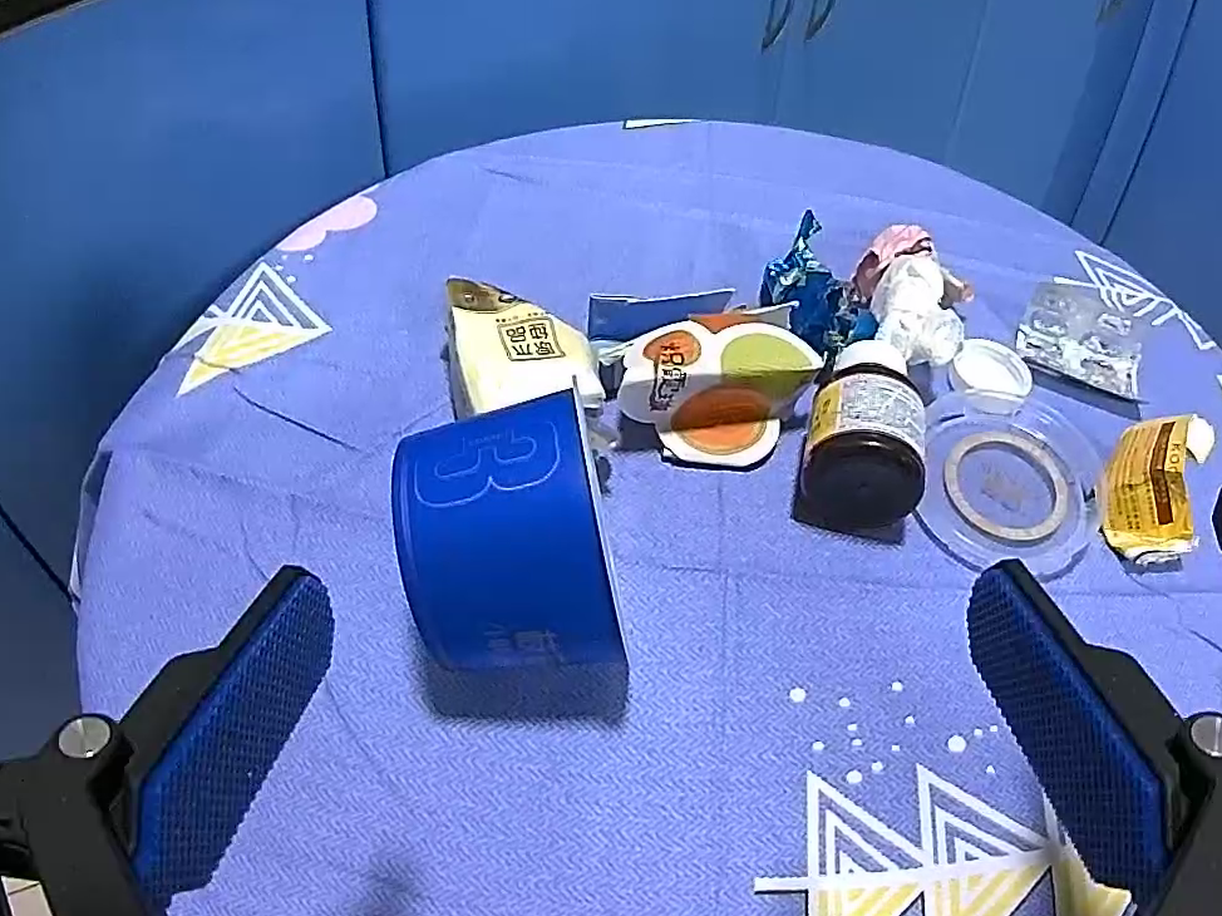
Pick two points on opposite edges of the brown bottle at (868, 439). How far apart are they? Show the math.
Physical span: about 4.3 cm
Edge pixels: (806, 427), (925, 450)
Span in pixels = sqrt((925 - 806)^2 + (450 - 427)^2) = 121 px
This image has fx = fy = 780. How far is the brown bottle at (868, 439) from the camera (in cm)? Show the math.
Depth = focal length * physical span / span in pixels = 780 * 4.3 / 121 = 27.7 cm
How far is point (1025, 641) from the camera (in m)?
0.09
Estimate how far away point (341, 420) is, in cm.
29.2
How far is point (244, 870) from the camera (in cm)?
16.4
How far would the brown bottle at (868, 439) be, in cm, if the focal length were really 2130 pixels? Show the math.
Depth = focal length * physical span / span in pixels = 2130 * 4.3 / 121 = 75.7 cm
